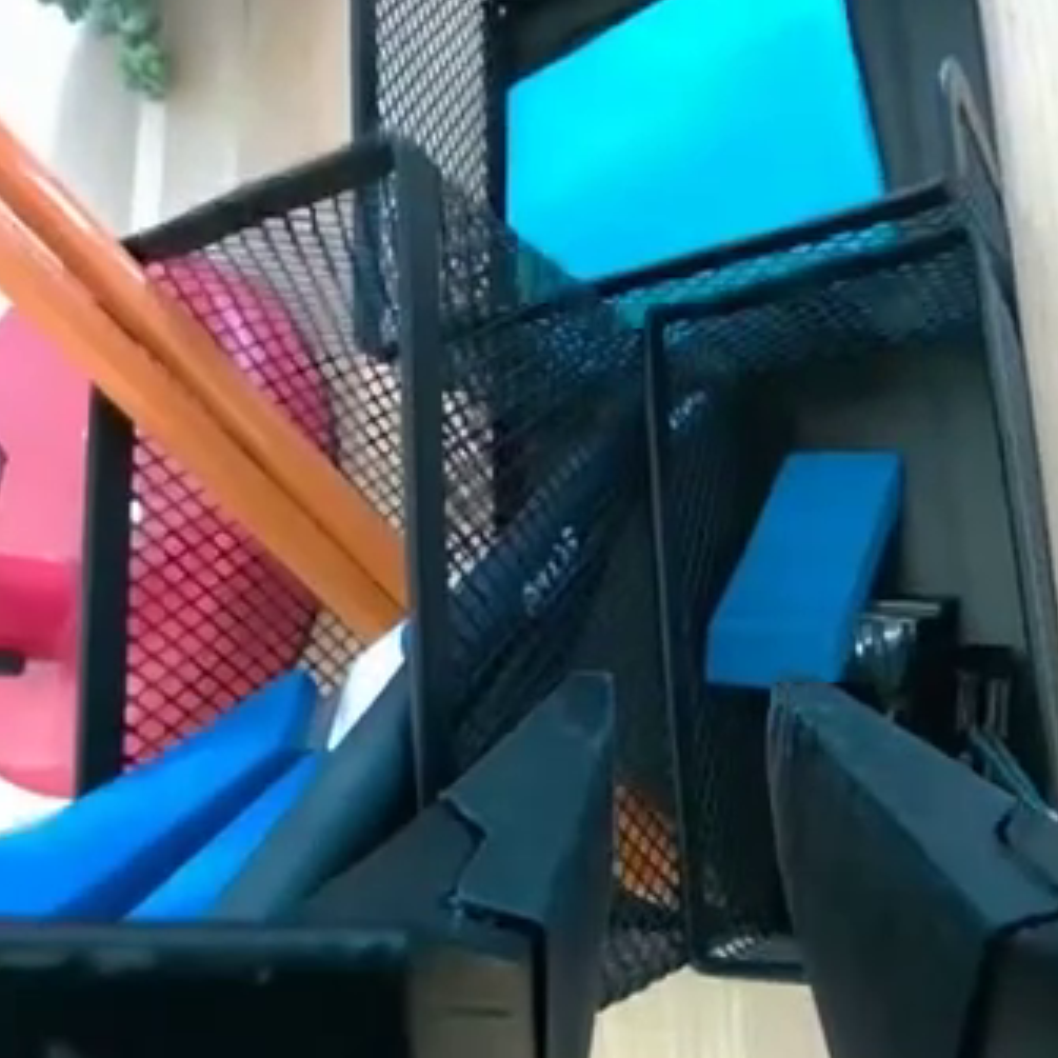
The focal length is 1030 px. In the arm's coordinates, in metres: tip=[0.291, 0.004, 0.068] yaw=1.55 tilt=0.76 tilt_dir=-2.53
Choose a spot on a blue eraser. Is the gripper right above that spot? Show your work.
Blue eraser: pixel (800, 566)
Spot straight below the gripper: (861, 756)
Gap right in the picture ≈ -0.002 m
Gap up in the picture ≈ 0.029 m
Picture right, in the arm's axes = (cos(yaw), sin(yaw)) = (cos(1.55), sin(1.55)) = (0.021, 1.000)
Picture up, in the arm's axes = (-sin(yaw), cos(yaw)) = (-1.000, 0.021)
Move = gap right × picture right + gap up × picture up = -0.002 × (0.021, 1.000) + 0.029 × (-1.000, 0.021) = (-0.029, -0.001) m
New position = tip + move = (0.291, 0.004) + (-0.029, -0.001) = (0.262, 0.003) m
Length of the move = √((-0.029)² + (-0.001)²) = 0.029 m
Lined up (within 0.02 m)? 0.029 ≥ 0.02, so no
